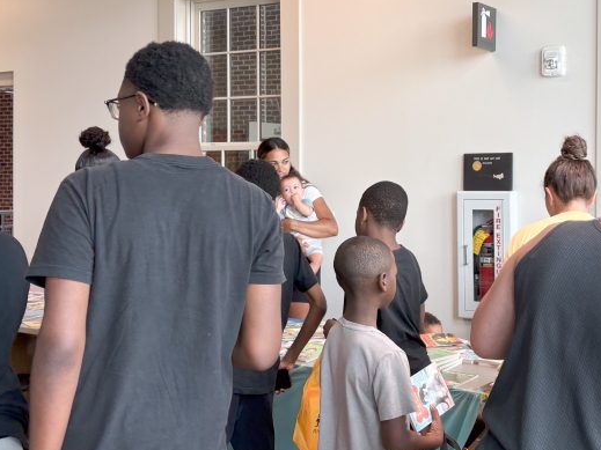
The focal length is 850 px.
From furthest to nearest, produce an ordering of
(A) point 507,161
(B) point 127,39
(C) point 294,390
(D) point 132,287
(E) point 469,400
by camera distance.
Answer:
(B) point 127,39, (A) point 507,161, (C) point 294,390, (E) point 469,400, (D) point 132,287

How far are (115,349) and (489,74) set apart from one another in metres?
3.48

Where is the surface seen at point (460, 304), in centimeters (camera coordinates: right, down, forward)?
(92, 46, 485)

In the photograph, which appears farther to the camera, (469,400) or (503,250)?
(503,250)

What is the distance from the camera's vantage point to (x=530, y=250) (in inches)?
57.2

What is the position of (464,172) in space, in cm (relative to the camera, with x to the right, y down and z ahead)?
(94, -30, 477)

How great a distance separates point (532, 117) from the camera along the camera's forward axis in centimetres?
453

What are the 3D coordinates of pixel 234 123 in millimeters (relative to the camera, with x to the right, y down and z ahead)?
(-461, -726, 6064)

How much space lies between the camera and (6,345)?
206cm

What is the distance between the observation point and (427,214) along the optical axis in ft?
16.2

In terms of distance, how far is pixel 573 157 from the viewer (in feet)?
10.5

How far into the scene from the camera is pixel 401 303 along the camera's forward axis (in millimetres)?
3045

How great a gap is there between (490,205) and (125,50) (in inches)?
121

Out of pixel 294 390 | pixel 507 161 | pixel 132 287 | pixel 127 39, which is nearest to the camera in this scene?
pixel 132 287

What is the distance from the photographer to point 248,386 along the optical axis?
2.98 metres

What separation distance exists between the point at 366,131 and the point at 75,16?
270 cm

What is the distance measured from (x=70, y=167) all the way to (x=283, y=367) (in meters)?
3.91

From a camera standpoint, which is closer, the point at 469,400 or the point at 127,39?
the point at 469,400

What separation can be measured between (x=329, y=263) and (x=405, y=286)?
7.73 ft

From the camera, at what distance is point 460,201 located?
4.76m

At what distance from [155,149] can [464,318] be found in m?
3.40

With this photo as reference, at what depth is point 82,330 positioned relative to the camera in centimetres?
163

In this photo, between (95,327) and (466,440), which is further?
(466,440)
